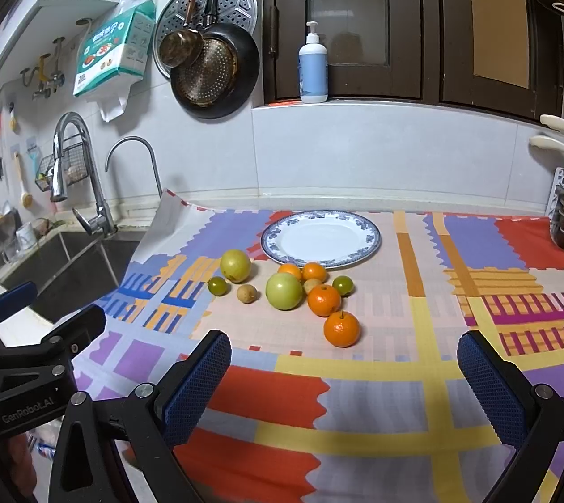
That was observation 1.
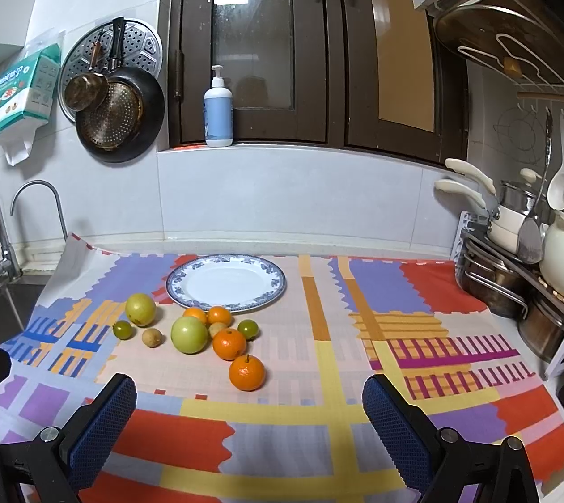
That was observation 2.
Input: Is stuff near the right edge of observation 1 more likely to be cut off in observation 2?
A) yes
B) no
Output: B)
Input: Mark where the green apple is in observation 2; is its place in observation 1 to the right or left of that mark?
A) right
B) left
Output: A)
